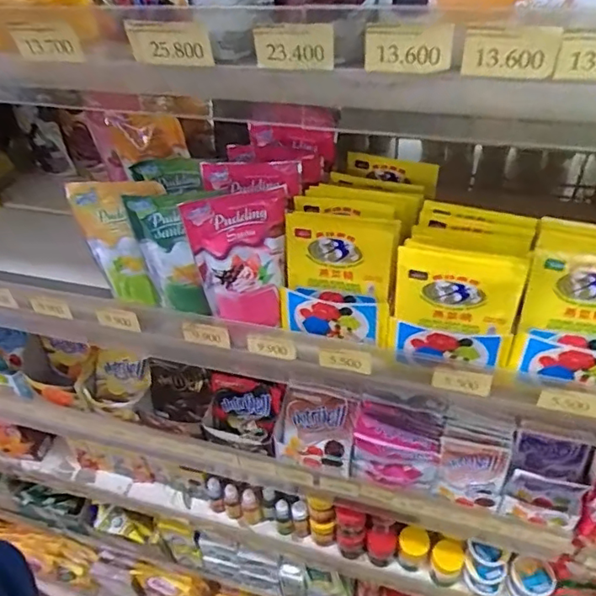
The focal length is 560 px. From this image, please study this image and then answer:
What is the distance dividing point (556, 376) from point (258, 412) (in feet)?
1.317

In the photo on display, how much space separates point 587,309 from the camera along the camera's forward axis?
0.482m

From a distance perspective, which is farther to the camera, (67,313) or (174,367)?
(174,367)

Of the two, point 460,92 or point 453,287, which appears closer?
point 460,92

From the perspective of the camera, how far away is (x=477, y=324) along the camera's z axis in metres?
0.486

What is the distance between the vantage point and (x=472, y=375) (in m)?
0.520

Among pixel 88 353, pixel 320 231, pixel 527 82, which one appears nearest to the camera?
pixel 527 82

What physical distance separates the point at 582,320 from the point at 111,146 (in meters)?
0.625

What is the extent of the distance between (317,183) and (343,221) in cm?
7.8

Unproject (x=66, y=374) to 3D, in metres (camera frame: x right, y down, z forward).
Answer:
(-0.382, 0.126, 0.927)

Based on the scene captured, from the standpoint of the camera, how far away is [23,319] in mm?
696

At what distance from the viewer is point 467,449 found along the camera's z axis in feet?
2.146

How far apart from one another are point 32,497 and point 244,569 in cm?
53.1

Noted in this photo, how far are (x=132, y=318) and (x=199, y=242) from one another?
153 millimetres

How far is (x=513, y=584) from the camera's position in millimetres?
809

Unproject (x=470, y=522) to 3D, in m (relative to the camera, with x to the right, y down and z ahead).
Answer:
(0.215, 0.280, 0.700)

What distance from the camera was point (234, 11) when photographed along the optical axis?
1.191ft

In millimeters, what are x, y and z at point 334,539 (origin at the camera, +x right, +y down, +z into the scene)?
(58, 382, 889)

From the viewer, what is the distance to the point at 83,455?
1.056 m

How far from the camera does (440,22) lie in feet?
1.071

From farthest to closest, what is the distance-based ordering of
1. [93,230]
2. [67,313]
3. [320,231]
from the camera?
[67,313], [93,230], [320,231]

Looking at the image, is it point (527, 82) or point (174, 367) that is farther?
point (174, 367)

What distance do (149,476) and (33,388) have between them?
27.4 cm
